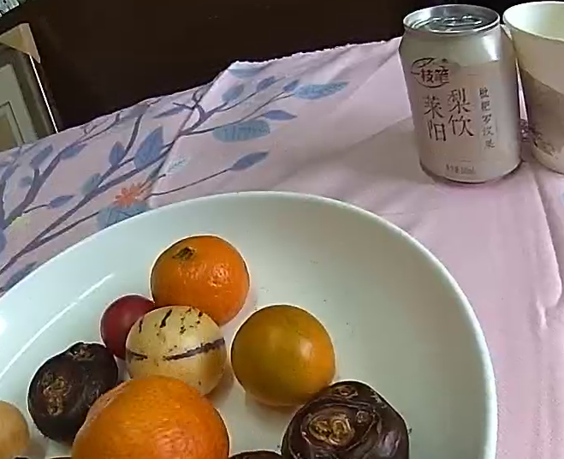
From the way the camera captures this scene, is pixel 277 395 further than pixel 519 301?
No

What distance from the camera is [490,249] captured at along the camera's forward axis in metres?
0.246

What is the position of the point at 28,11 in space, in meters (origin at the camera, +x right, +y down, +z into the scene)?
(-0.523, -0.511, 1.008)

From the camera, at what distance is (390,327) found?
20.4 centimetres

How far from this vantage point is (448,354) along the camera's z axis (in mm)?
174

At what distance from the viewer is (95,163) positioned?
44.1cm

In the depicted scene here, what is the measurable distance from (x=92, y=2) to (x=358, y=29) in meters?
0.540

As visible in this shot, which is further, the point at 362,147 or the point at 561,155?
the point at 362,147

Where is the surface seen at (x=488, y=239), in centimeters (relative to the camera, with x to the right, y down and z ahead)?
(10.4, 0.1, 25.2)

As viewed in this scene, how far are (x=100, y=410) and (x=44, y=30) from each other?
1.116 metres

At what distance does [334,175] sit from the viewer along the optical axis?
32.7cm

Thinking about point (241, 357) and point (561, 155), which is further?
point (561, 155)

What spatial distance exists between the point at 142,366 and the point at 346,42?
0.947 meters

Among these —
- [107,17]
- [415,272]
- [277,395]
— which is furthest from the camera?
[107,17]

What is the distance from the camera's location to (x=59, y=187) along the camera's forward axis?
43.3 centimetres

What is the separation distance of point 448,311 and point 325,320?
6.2 cm

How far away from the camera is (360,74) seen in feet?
1.426

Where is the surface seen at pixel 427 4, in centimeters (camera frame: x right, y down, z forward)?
(30.0, -44.8, 95.3)

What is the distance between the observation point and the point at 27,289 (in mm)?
264

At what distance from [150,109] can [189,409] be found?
1.302 ft

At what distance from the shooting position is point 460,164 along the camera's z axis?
28.4cm

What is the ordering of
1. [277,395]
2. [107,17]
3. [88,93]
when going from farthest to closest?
[88,93] → [107,17] → [277,395]

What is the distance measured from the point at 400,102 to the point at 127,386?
0.309m
